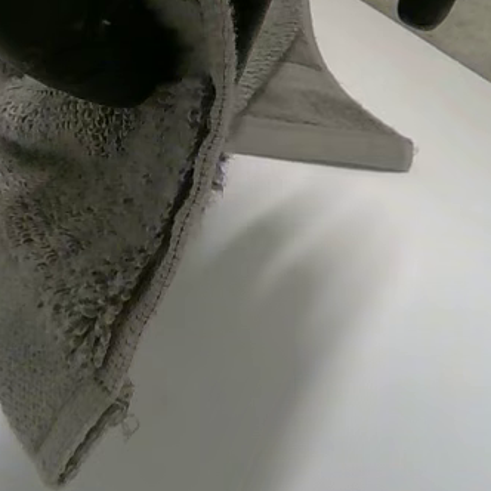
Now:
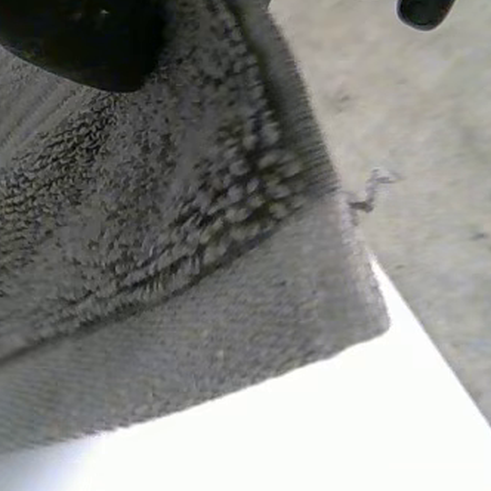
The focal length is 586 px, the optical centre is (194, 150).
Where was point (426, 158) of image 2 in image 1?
out of view
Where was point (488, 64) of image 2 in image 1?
out of view
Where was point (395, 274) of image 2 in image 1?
out of view
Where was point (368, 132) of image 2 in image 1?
out of view
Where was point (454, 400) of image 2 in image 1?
out of view
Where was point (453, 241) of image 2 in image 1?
out of view
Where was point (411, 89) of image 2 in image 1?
out of view
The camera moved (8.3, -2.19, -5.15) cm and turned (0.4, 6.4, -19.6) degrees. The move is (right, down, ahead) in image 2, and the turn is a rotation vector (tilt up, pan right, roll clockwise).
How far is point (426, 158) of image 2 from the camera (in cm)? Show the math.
In image 1: out of view, so can't triangulate
Estimated depth ≈ 61.8 cm
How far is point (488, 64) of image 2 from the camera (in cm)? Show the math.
In image 1: out of view, so can't triangulate
Estimated depth ≈ 57.9 cm
